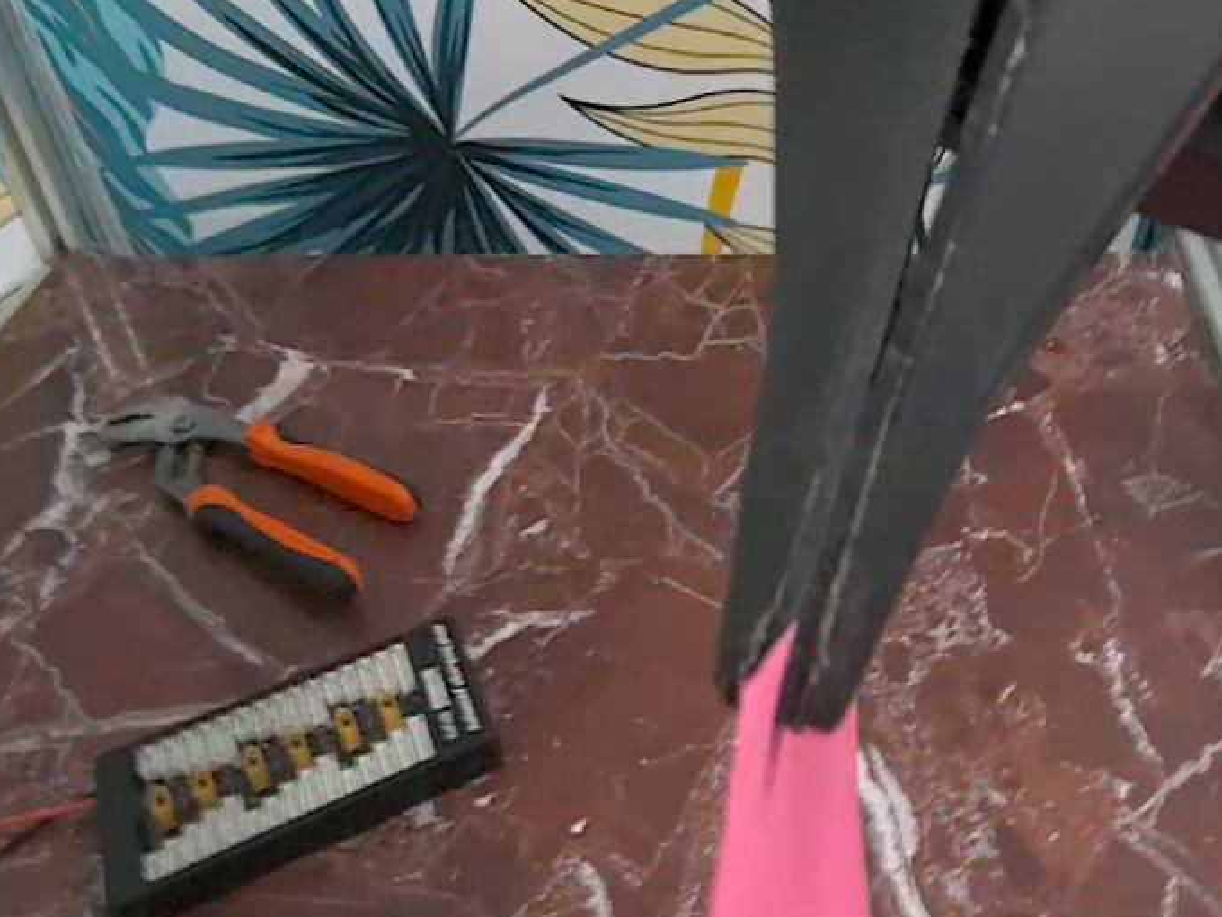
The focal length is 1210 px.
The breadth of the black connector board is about 6.6 cm.
